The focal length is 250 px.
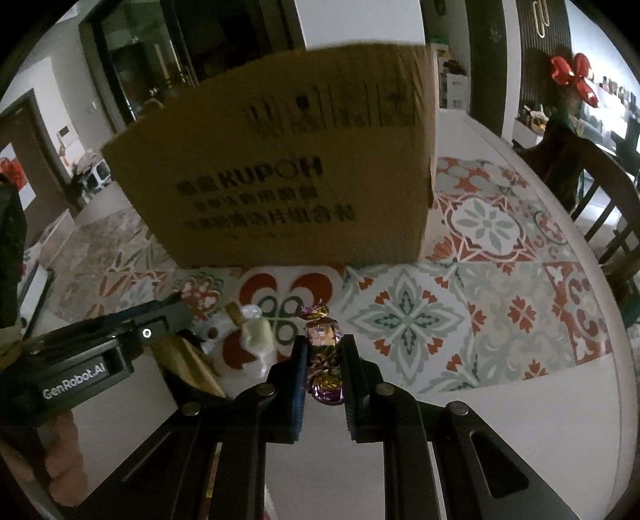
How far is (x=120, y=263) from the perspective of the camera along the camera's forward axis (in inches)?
10.61

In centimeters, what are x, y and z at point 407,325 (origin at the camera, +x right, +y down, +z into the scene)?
(5.4, 3.2, 15.1)

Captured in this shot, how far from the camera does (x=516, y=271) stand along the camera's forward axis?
0.156 meters

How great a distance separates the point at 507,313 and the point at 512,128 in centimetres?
255.5

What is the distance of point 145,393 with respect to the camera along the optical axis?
0.145 metres

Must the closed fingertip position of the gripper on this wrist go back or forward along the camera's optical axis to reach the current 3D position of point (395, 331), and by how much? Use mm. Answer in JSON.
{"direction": "forward", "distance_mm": 21}

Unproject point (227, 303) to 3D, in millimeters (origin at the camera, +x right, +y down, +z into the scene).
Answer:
(-78, 22, 189)

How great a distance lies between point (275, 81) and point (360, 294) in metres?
0.142

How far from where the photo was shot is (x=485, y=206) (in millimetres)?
207

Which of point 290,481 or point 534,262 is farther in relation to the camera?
point 534,262

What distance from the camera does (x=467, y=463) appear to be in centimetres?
4.0

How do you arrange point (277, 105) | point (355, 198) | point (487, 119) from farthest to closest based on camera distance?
point (487, 119), point (355, 198), point (277, 105)

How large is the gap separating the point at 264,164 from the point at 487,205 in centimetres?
22.0

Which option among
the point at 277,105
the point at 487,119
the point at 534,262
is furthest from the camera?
the point at 487,119

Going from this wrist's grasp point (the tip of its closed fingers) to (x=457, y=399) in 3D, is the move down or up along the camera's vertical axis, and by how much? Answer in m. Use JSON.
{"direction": "down", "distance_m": 0.036}

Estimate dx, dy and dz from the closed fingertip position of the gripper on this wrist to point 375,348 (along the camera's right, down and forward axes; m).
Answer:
(0.031, 0.009, 0.017)

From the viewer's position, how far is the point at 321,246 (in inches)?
6.87

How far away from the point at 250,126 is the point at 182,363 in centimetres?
13.8

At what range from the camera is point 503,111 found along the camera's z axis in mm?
1553

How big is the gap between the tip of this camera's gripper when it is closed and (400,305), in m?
0.062

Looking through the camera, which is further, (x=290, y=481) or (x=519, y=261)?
(x=519, y=261)

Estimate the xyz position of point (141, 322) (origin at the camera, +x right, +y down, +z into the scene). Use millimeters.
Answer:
(-99, 25, 105)

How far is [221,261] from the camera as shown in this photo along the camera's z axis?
20.5 cm

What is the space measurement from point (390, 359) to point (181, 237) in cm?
18.7

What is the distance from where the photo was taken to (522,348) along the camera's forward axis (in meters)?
0.120

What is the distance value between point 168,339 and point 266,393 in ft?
0.302

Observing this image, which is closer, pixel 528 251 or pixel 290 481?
pixel 290 481
